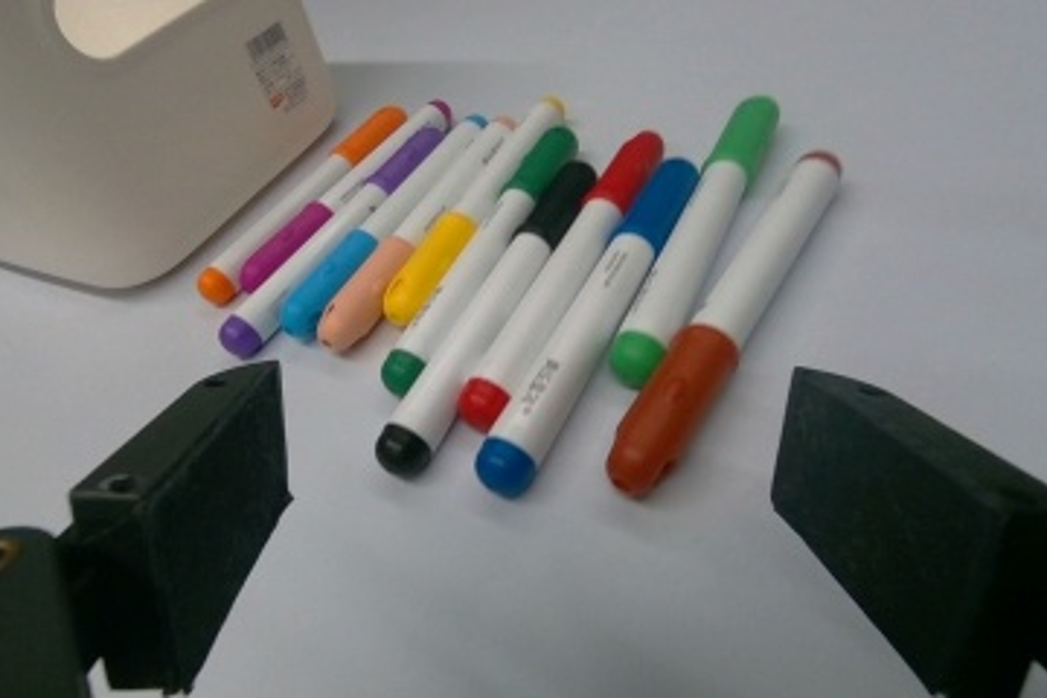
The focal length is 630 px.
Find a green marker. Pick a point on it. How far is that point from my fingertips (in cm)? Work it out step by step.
Where the fingertips would meet: pixel (518, 386), depth ≈ 11.2 cm
Green marker: pixel (661, 306), depth ≈ 17.6 cm
Forward = object depth - fingertip depth = 17.6 - 11.2 = 6.4 cm
Right of the fingertips ≈ 4.5 cm
Down from the fingertips ≈ -1.8 cm
Straight-line distance = √(forward² + right² + down²) = √(6.4² + 4.5² + (-1.8)²) = 8.0 cm
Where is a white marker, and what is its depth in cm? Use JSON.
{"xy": [501, 370], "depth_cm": 17.6}
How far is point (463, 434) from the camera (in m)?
0.183
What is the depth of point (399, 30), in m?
0.434
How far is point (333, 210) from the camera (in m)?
0.265
